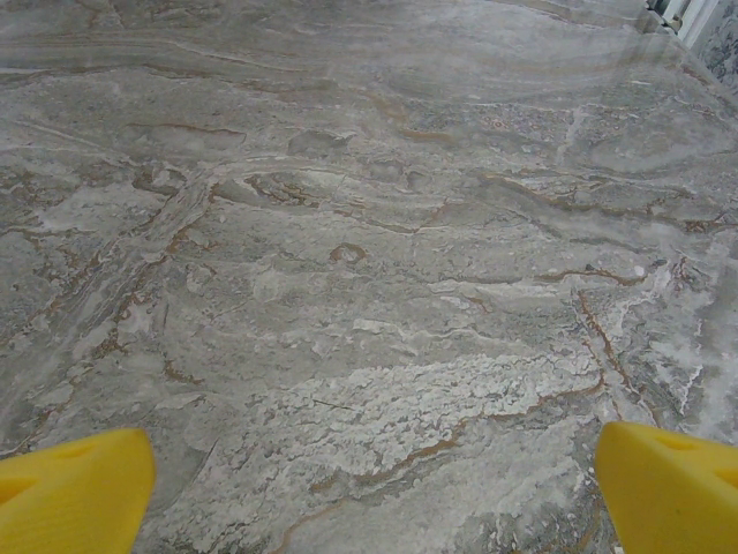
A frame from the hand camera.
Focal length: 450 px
Order the spot at (337, 454) and the spot at (63, 27) by distance to the camera: which is closest?

spot at (337, 454)

is the spot at (113, 347) closer than 10 centimetres to the camera

no

What's the depth of the spot at (173, 276) in this frame, in centimetres? Leave out the unit.

18.6

What is the depth value of the spot at (688, 534), in centimetres? Leave out the unit.

6.9

What depth does the camera see the spot at (469, 536) at, in centimetres? Leave out the unit.

13.1

